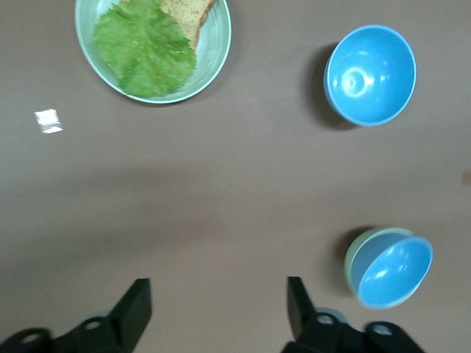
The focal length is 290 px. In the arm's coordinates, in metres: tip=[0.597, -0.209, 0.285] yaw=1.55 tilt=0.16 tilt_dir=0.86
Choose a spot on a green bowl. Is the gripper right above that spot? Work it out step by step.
Green bowl: pixel (357, 251)
Spot straight below the gripper: (208, 185)
Gap right in the picture: about 0.230 m
Gap up in the picture: about -0.107 m
Picture right, in the arm's axes = (cos(yaw), sin(yaw)) = (cos(1.55), sin(1.55)) = (0.021, 1.000)
Picture up, in the arm's axes = (-sin(yaw), cos(yaw)) = (-1.000, 0.021)
Move = gap right * picture right + gap up * picture up = 0.230 * (0.021, 1.000) + (-0.107) * (-1.000, 0.021) = (0.112, 0.228) m
Goal = tip + move = (0.597, -0.209) + (0.112, 0.228) = (0.709, 0.019) m
Distance to move = sqrt(0.112^2 + 0.228^2) = 0.254 m
Lined up (within 0.02 m)? 0.254 >= 0.02, so no
